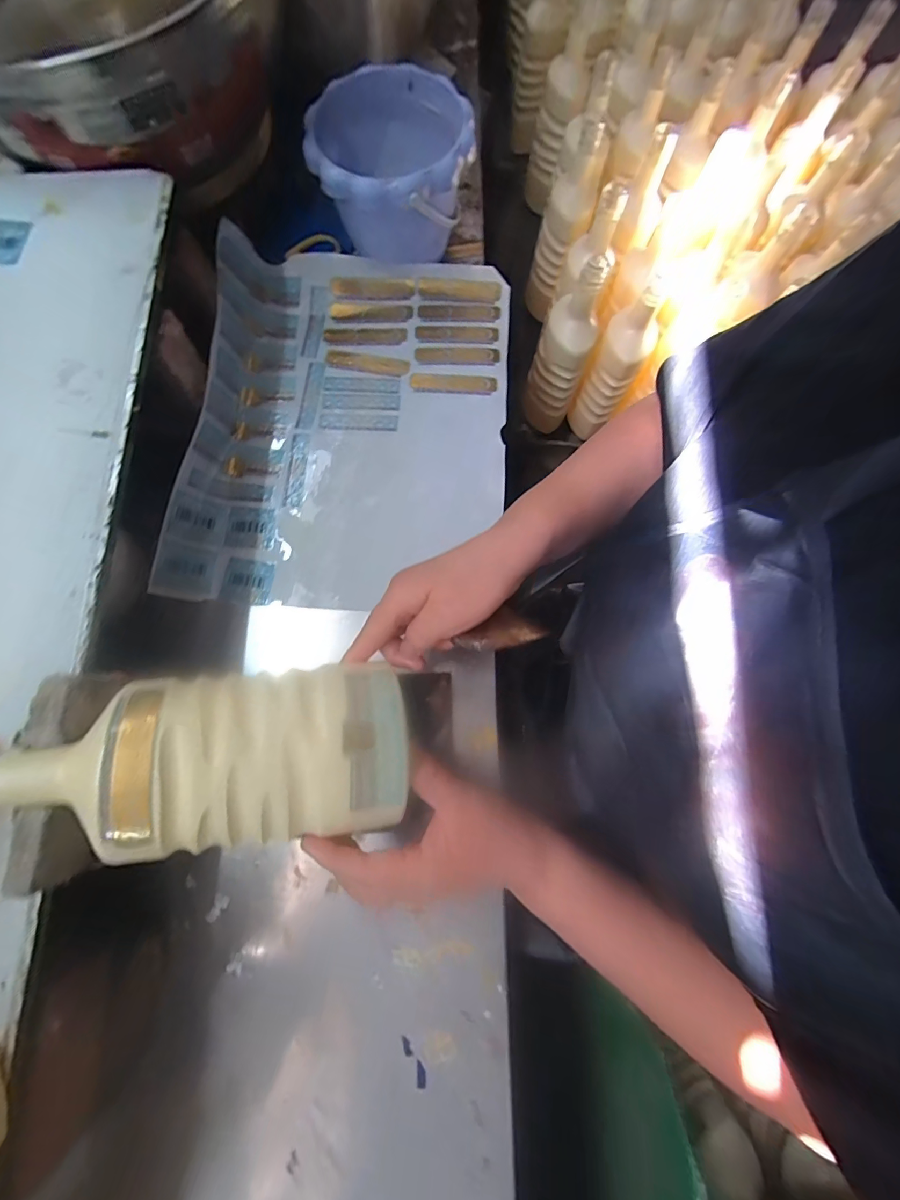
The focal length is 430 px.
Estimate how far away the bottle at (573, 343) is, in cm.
62.6
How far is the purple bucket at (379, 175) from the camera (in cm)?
45.0
